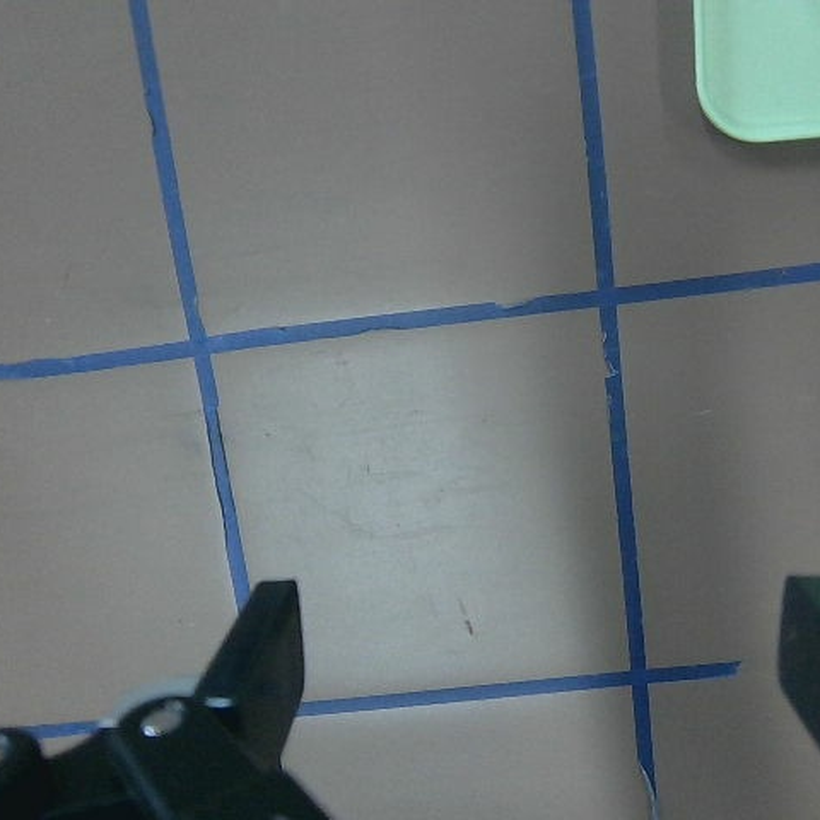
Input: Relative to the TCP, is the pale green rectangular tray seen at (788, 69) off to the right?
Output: Yes
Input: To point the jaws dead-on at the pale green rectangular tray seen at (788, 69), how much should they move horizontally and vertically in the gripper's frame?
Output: 0.148 meters right, 0.162 meters up
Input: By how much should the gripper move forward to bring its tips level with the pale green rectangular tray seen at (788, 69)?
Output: 0.317 meters
